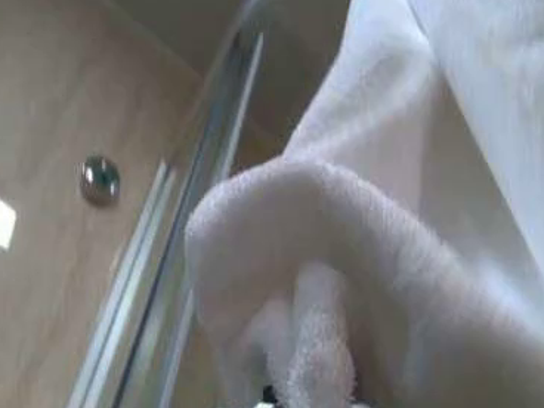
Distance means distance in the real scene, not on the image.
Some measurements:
Distance of the spot at (24, 398) relative to the spot at (58, 19)?
Answer: About 801 mm.
Quick sanity check: the spot at (42, 401) more than 2000 mm out from the camera?
Answer: No.
Is the spot at (161, 294) or the spot at (58, 19) the nearer one?
Answer: The spot at (161, 294).
Estimate the camera's range to the spot at (30, 346).
Answer: About 927 mm.
Given the spot at (132, 274) and the spot at (24, 398), return the one farther from the camera.
Answer: The spot at (132, 274).
In three-dimensional space, how far apart are the spot at (30, 346) and the spot at (161, 294)?
Answer: About 453 mm.
